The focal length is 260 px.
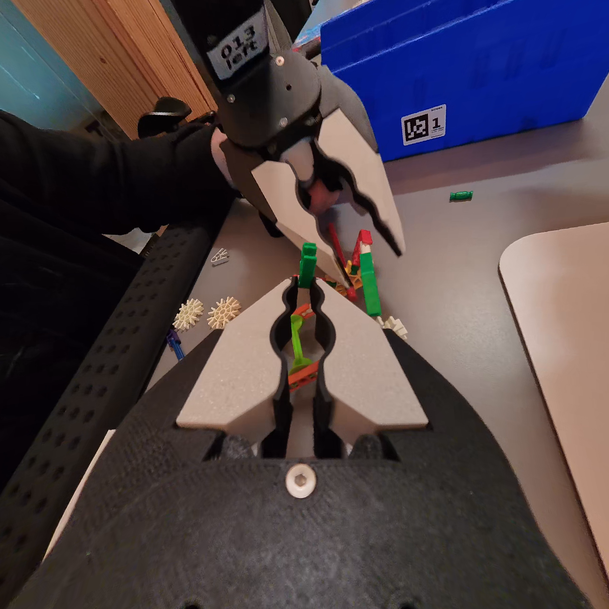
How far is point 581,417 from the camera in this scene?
12.6cm

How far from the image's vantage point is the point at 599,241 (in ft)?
0.547

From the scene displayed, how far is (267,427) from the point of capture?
7.2 cm

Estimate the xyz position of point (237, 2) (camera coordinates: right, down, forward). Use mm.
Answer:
(-33, -148, 125)

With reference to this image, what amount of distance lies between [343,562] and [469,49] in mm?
319

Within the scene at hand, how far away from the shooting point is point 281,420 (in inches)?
7.18

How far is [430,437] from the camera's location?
0.061 m

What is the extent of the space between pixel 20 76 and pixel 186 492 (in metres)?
2.523

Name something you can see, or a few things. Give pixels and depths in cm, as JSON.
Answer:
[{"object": "blue bin", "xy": [461, 66], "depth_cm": 21.3}]

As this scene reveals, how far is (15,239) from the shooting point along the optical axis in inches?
9.88

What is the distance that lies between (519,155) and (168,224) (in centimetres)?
43.8

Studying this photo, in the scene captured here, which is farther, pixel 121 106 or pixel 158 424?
pixel 121 106

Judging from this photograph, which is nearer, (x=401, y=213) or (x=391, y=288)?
(x=391, y=288)

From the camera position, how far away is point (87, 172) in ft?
1.042

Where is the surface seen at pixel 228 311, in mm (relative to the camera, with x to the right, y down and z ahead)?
(-78, 8, 264)

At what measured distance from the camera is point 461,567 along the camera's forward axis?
0.040 metres

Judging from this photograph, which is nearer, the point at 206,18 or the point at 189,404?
the point at 189,404

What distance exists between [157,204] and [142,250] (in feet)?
5.901
